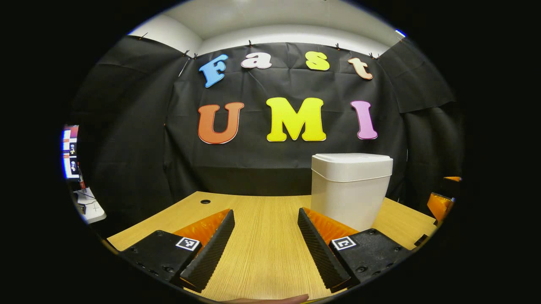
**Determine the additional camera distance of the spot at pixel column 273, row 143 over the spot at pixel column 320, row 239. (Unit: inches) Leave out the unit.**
25.6

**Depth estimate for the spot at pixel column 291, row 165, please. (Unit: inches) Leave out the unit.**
28.3

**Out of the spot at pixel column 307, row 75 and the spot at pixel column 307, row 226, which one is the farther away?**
spot at pixel column 307, row 75

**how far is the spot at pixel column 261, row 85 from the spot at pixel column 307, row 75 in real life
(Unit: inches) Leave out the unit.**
12.0

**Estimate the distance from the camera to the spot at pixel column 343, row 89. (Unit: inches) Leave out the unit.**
27.1

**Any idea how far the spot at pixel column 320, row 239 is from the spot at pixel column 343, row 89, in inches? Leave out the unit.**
37.0

